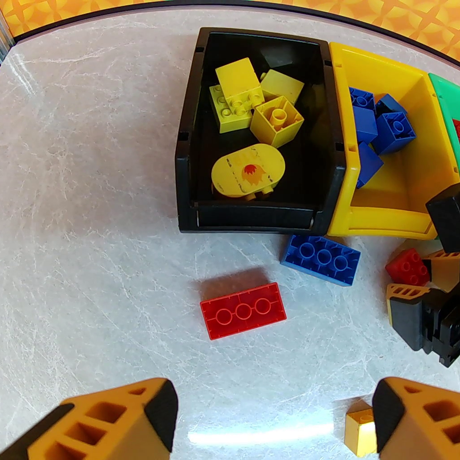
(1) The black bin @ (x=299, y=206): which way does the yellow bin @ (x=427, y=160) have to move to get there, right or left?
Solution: Left
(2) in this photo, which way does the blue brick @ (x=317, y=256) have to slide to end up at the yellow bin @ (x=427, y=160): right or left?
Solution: Right
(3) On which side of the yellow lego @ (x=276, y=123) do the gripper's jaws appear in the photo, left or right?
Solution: Left
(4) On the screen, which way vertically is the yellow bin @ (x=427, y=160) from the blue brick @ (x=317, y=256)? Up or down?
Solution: Up
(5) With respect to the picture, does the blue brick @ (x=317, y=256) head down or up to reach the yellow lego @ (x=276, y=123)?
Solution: Up
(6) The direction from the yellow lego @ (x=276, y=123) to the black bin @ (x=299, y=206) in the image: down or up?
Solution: Down
